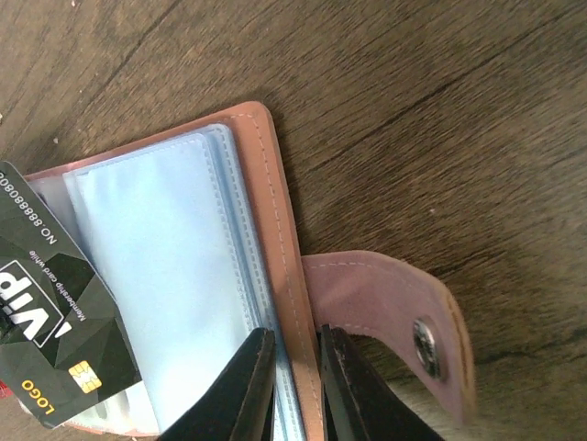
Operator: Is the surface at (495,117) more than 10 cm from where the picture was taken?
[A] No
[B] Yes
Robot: [A]
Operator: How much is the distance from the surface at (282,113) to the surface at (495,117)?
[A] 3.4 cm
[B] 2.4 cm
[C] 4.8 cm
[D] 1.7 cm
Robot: [C]
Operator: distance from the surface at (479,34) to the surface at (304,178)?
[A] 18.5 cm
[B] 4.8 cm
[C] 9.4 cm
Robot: [B]
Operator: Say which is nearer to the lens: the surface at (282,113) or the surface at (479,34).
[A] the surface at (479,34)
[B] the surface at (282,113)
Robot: [A]
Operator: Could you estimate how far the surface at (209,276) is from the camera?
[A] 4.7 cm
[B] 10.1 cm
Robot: [B]
